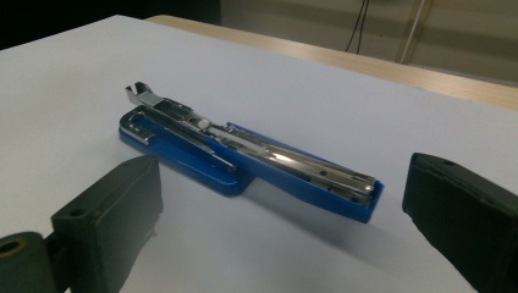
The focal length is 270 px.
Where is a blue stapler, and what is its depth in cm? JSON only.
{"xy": [224, 155], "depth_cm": 18.3}
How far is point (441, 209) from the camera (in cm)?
7.5
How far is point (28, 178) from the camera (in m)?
0.203
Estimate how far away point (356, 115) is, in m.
0.253
